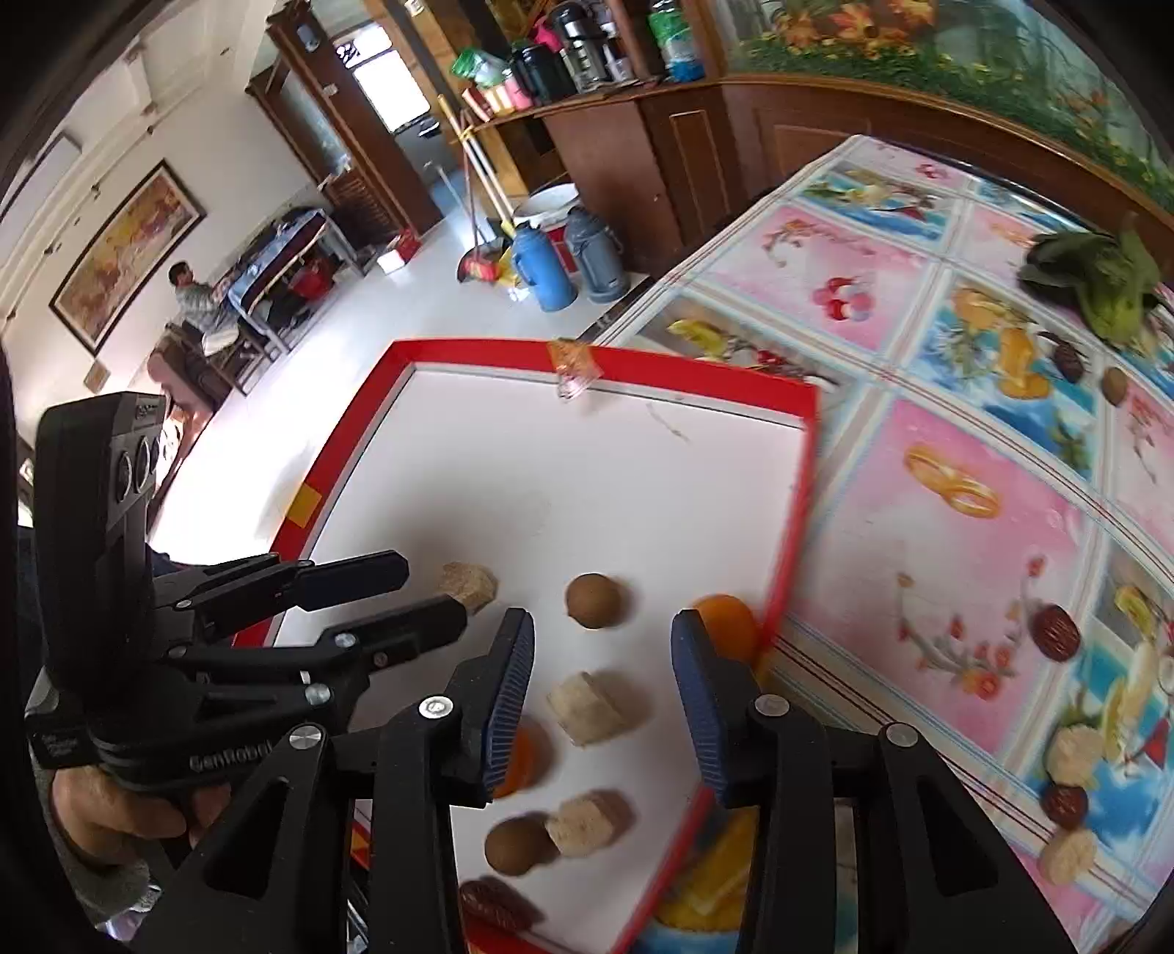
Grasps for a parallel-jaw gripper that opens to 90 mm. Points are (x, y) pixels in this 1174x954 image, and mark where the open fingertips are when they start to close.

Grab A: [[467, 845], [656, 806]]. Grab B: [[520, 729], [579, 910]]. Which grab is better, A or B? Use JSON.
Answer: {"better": "A", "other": "blocked"}

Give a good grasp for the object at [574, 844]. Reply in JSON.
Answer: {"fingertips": [[530, 783], [580, 882]]}

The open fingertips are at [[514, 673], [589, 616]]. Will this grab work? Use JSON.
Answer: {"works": false, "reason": "misses"}

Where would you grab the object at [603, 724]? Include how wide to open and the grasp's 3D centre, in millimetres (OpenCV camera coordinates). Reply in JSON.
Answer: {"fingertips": [[551, 742], [638, 677]], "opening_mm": 42, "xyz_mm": [-2, 76, 156]}

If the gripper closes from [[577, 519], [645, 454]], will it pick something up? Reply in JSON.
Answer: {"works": false, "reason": "misses"}

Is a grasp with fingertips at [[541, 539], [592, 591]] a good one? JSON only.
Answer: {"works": false, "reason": "finger_hits_object"}

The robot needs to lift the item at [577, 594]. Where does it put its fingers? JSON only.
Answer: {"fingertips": [[561, 643], [634, 567]]}

